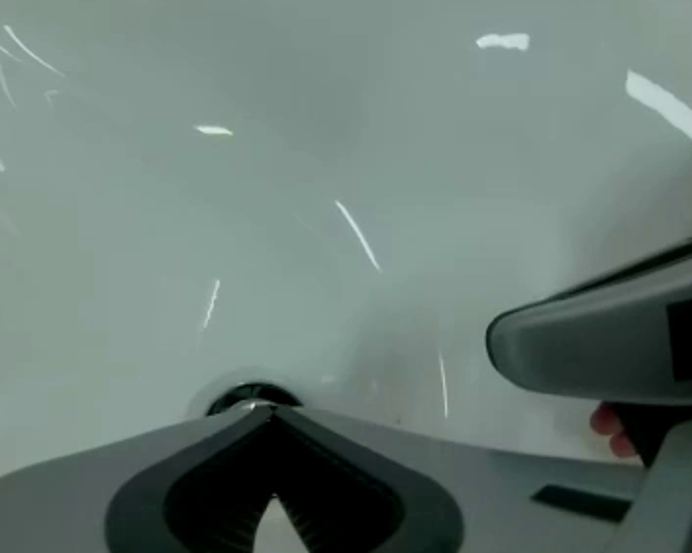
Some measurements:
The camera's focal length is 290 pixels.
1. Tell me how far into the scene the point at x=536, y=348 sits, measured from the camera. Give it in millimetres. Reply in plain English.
Roughly 86 millimetres.
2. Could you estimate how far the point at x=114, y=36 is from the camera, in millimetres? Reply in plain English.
The point at x=114, y=36 sits about 142 millimetres away.
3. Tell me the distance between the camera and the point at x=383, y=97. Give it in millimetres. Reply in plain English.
The camera is 182 millimetres from the point at x=383, y=97.
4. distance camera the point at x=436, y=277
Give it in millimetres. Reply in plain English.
It's roughly 199 millimetres from the lens.
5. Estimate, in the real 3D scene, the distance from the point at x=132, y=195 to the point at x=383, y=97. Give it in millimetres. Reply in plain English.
Estimated: 176 millimetres.
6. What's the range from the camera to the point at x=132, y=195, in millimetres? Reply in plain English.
Around 147 millimetres.
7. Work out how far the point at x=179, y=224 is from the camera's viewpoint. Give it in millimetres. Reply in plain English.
Roughly 156 millimetres from the viewpoint.
